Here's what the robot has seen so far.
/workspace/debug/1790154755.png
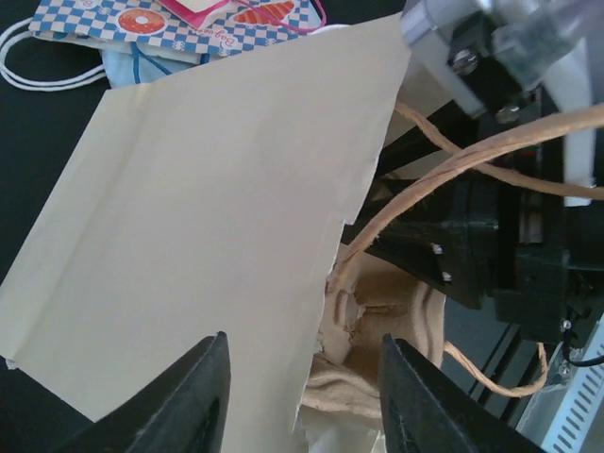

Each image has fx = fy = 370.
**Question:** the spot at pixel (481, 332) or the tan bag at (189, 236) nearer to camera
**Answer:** tan bag at (189, 236)

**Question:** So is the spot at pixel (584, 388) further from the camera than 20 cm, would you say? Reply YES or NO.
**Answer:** YES

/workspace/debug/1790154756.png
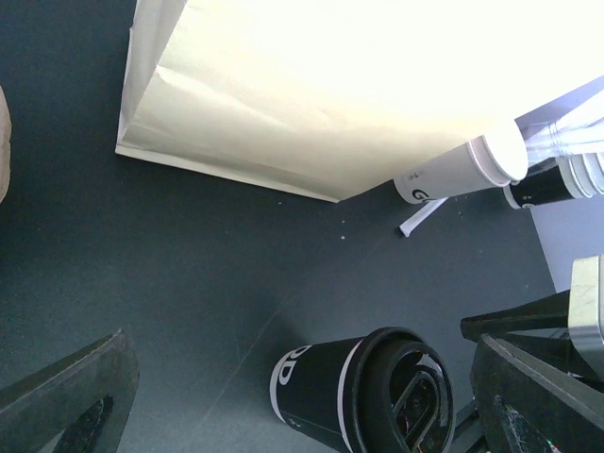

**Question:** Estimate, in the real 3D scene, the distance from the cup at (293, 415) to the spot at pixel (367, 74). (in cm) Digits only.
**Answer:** 22.5

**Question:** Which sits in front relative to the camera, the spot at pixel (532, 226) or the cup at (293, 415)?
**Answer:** cup at (293, 415)

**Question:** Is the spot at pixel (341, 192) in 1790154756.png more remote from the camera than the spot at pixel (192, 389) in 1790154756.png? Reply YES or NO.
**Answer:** YES

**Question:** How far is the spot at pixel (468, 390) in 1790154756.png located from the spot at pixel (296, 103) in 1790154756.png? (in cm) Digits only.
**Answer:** 41.5

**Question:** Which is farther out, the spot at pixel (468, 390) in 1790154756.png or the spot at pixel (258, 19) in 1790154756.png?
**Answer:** spot at pixel (468, 390) in 1790154756.png

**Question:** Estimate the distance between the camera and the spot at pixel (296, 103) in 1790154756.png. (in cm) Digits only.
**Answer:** 20.9

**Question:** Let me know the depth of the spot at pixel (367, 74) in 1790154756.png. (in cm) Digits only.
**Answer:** 18.5

